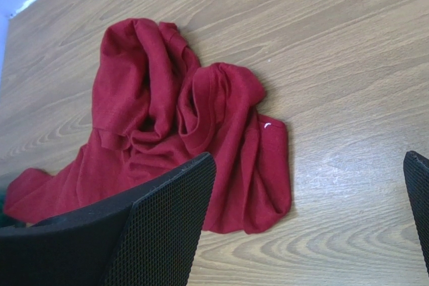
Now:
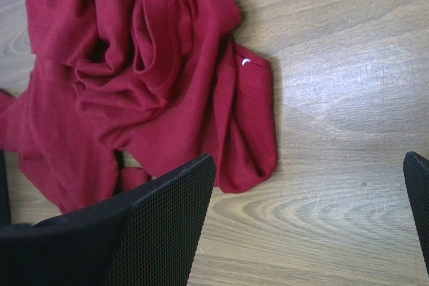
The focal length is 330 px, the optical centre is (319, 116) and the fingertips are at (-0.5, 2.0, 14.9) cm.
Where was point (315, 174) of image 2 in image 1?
[322, 209]
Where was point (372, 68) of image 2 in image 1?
[361, 123]
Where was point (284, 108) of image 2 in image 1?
[296, 159]
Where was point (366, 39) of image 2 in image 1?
[356, 103]
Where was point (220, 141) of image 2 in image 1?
[245, 186]
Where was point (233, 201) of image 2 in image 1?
[252, 243]
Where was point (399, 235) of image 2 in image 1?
[397, 252]
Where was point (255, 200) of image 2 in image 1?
[271, 239]
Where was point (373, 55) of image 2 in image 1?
[361, 114]
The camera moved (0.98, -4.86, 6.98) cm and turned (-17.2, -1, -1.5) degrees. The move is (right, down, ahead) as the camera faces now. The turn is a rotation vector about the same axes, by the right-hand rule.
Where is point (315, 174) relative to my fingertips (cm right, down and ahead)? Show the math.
In image 1: (322, 209)
Lens distortion: small
Without the rotation = (322, 209) rotated by (17.2, 1, 1.5) degrees = (327, 108)
Disparity in y = 108 - 174 = -66 px
Pixels from centre = 108 - 116 = -8 px
Depth = (focal length · move down - pixels from centre · move ahead) / disparity = (330 · (-4.86) - (-8) · 6.98) / (-66) = (-1603.8 - (-55.84)) / (-66) = -1547.96 / (-66) = 23.5 cm
Right of the camera = (x - centre x) · depth / focal length = (315 - 319) · 23.5 / 330 = -0.3 cm
Down from the camera = (y - centre y) · depth / focal length = (174 - 116) · 23.5 / 330 = 4.1 cm
From the fingertips = (right, down, depth) - fingertips = (-0.3, 4.1, 23.5) - (-0.5, 2.0, 14.9) = (0.2, 2.1, 8.6) cm
Would the fingertips close on that exact spot? no
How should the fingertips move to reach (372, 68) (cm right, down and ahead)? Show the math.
In image 1: (361, 123)
Lens distortion: small
Without the rotation = (361, 123) rotated by (17.2, 1, 1.5) degrees = (370, 23)
Disparity in y = 23 - 68 = -45 px
Pixels from centre = 23 - 116 = -93 px
Depth = (focal length · move down - pixels from centre · move ahead) / disparity = (330 · (-4.86) - (-93) · 6.98) / (-45) = (-1603.8 - (-649.14)) / (-45) = -954.66 / (-45) = 21.2 cm
Right of the camera = (x - centre x) · depth / focal length = (372 - 319) · 21.2 / 330 = 3.4 cm
Down from the camera = (y - centre y) · depth / focal length = (68 - 116) · 21.2 / 330 = -3.1 cm
From the fingertips = (right, down, depth) - fingertips = (3.4, -3.1, 21.2) - (-0.5, 2.0, 14.9) = (3.9, -5.1, 6.3) cm
Would the fingertips close on that exact spot? no
